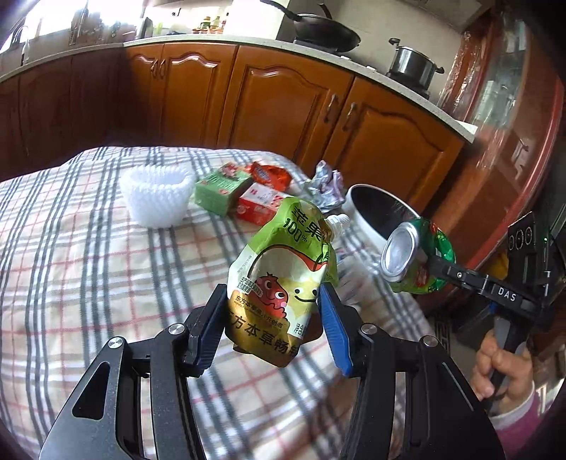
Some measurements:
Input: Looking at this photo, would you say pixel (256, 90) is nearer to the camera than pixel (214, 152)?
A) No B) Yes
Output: A)
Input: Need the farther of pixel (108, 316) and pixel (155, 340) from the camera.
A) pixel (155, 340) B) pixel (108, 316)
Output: B)
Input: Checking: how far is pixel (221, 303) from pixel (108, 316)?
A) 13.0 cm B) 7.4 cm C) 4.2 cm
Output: A)
